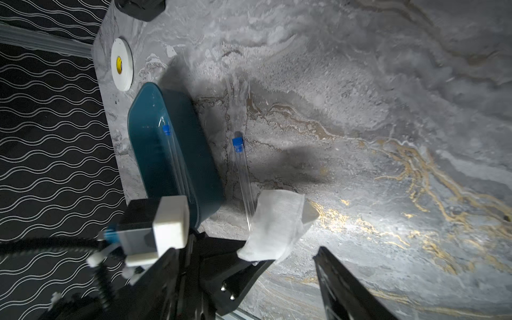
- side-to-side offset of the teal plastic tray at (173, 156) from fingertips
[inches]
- 7 inches left.
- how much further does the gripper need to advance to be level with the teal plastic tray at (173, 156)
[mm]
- Close to 292 millimeters.
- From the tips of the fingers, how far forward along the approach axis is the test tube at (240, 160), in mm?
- 187 millimeters or so.
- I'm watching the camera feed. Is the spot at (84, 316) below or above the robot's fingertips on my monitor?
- The spot at (84, 316) appears below the robot's fingertips in the image.
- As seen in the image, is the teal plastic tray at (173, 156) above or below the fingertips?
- The teal plastic tray at (173, 156) appears above the fingertips in the image.
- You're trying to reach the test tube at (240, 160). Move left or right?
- Left, no doubt.
